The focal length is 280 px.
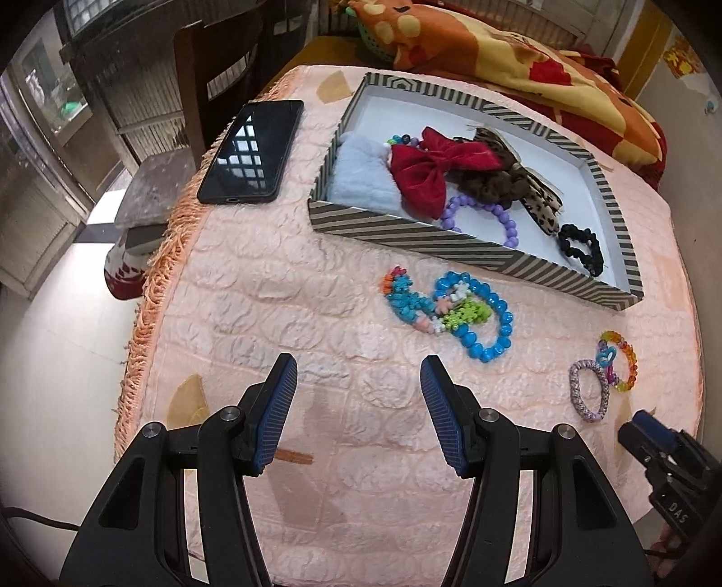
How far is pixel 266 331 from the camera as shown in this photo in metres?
0.177

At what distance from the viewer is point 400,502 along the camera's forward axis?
14.0cm

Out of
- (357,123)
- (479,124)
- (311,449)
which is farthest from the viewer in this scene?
(479,124)

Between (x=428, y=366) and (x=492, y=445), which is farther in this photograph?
(x=428, y=366)

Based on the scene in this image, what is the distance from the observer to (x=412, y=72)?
0.299m

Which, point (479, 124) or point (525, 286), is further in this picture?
point (479, 124)

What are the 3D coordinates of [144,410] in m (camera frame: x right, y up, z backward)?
(-0.155, -0.084, -0.146)

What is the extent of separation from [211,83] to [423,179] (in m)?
0.349

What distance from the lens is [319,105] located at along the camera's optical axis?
271 mm

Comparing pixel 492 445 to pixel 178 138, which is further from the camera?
pixel 178 138

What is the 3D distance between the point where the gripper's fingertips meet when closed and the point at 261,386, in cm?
5.1

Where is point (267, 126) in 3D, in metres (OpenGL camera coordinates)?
(-0.095, 0.177, -0.243)

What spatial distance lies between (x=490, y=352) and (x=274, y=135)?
27.3 centimetres

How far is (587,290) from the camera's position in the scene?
0.183 metres

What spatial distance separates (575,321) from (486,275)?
0.339 ft

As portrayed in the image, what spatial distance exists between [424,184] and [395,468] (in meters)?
0.202

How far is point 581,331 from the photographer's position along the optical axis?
0.191 m

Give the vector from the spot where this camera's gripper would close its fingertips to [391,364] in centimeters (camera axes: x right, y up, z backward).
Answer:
(2.2, -0.9, -4.4)

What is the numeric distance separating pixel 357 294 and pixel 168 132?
40.51 inches

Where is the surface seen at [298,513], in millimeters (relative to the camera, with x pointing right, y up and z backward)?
(-38, -137, -133)

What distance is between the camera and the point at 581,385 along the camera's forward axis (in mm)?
173

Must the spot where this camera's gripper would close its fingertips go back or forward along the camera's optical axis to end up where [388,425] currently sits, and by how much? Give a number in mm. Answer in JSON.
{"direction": "forward", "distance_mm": 29}

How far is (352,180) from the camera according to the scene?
174 millimetres

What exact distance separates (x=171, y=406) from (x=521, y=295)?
0.907ft

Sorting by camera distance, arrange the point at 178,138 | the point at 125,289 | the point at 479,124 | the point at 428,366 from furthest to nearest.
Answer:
the point at 178,138 > the point at 125,289 > the point at 479,124 > the point at 428,366

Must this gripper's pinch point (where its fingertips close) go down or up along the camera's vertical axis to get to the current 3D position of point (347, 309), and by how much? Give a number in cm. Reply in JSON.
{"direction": "up", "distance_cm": 2.6}

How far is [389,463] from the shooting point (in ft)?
0.491
